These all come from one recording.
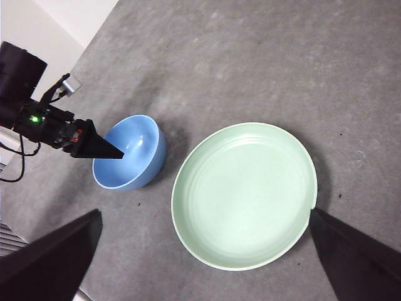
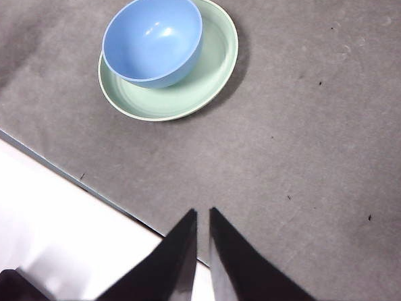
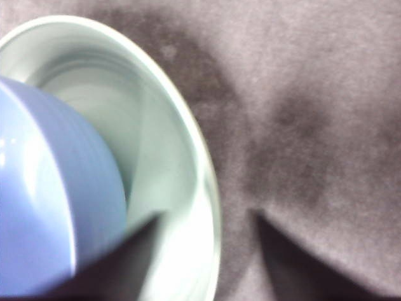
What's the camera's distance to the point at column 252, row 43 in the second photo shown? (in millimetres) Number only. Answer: 416
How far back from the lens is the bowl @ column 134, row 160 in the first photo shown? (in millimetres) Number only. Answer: 510
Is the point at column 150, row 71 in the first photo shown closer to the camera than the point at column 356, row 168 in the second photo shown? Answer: No
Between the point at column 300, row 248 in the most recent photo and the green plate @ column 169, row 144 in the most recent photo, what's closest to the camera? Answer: point at column 300, row 248 in the most recent photo
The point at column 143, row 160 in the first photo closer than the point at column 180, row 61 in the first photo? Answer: Yes
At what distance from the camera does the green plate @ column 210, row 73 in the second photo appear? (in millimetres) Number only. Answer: 409
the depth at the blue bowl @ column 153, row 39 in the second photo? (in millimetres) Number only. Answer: 436
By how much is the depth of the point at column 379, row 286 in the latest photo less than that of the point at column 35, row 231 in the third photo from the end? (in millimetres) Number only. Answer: 438
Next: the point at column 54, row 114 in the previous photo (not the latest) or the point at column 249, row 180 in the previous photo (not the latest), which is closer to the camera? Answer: point at column 249, row 180 in the previous photo (not the latest)
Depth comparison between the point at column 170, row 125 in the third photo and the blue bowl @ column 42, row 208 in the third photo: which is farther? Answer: blue bowl @ column 42, row 208 in the third photo
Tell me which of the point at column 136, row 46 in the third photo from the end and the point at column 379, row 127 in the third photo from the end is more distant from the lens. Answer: point at column 136, row 46 in the third photo from the end
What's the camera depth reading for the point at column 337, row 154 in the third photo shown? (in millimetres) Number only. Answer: 118
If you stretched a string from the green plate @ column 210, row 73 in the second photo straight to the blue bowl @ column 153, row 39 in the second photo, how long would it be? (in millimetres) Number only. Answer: 102
